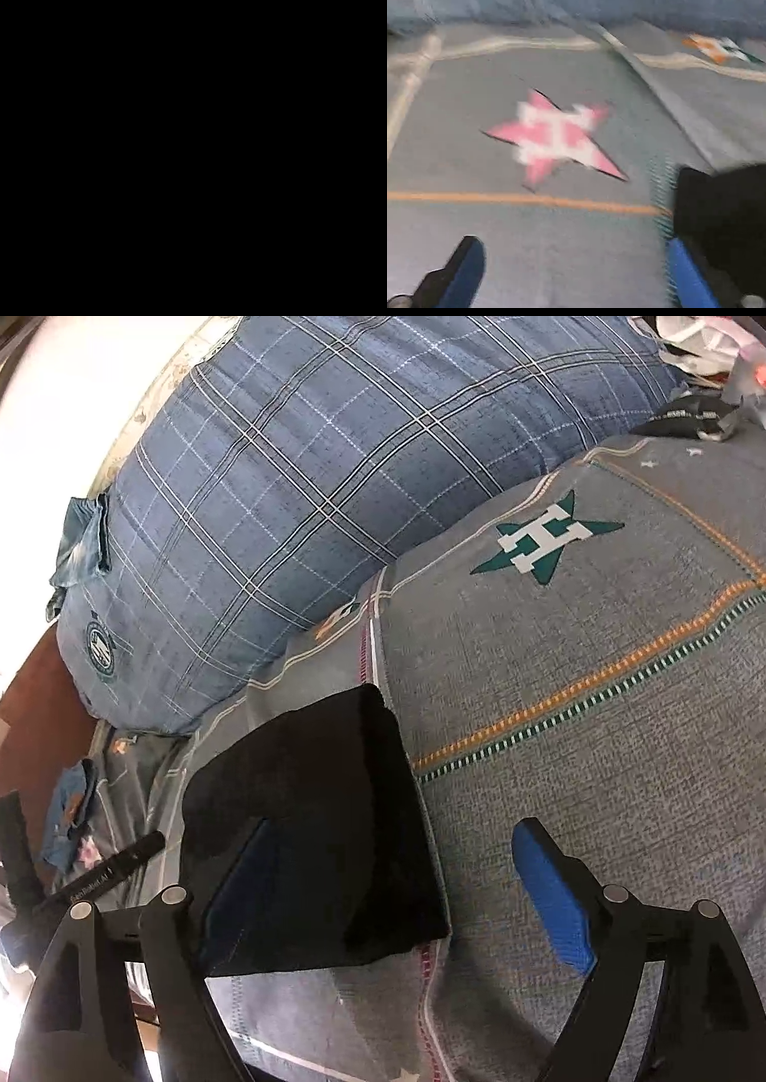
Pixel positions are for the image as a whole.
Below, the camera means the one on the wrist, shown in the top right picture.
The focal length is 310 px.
point-to-point distance point x=598, y=105–the pink star located at x=556, y=136: 2 inches
point-to-point distance point x=517, y=236–point x=705, y=81: 9 inches
point-to-point distance point x=405, y=75–point x=499, y=109: 6 inches
point-to-point distance point x=682, y=94–point x=441, y=11: 13 inches
